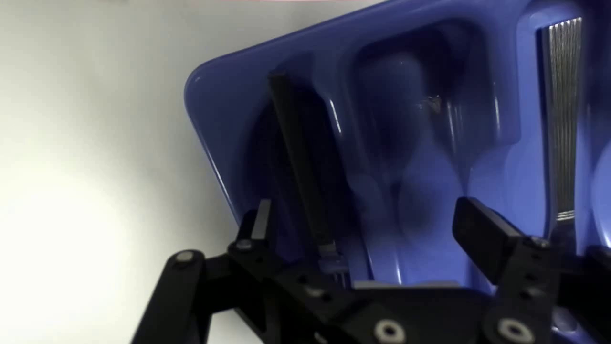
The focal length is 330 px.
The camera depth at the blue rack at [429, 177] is 196 millimetres.
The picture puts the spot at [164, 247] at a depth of 248 millimetres.
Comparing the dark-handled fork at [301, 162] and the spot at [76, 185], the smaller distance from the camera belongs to the dark-handled fork at [301, 162].
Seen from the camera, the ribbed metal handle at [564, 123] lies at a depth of 173 millimetres.
